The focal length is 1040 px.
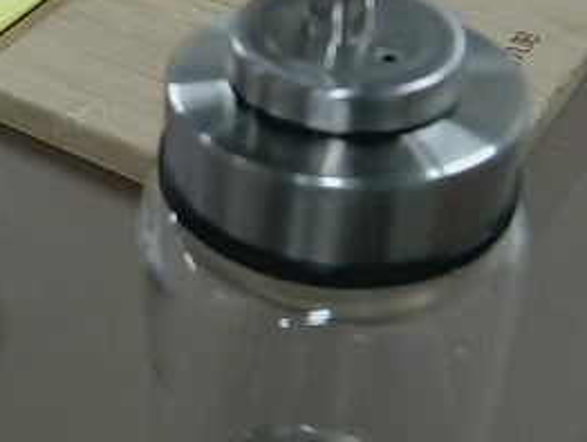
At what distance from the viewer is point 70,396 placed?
1.018 feet

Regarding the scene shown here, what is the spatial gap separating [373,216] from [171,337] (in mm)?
41

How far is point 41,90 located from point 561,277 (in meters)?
0.203

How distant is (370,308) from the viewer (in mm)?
143

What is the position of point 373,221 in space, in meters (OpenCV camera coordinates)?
(0.010, 0.000, 0.135)

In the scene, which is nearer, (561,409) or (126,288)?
(561,409)

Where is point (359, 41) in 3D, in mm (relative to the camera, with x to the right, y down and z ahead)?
(9, -24, 140)

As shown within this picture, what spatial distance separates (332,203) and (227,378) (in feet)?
0.116

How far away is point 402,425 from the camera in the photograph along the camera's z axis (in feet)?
0.521

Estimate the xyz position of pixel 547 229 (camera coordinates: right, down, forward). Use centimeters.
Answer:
(8.7, 0.2, 38.0)

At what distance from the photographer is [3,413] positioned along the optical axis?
0.995 ft

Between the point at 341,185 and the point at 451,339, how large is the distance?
1.28 inches

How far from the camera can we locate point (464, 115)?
14.1 centimetres

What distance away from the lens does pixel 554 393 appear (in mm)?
324

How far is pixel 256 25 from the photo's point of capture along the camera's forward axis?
144 millimetres

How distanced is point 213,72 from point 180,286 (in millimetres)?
31

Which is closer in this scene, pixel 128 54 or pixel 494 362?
pixel 494 362

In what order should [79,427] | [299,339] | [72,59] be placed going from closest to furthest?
[299,339]
[79,427]
[72,59]

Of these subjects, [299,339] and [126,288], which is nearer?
[299,339]

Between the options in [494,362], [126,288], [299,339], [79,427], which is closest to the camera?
[299,339]

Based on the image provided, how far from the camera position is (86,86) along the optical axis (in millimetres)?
406

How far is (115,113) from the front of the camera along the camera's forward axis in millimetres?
392

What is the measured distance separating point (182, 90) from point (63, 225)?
23.3 centimetres
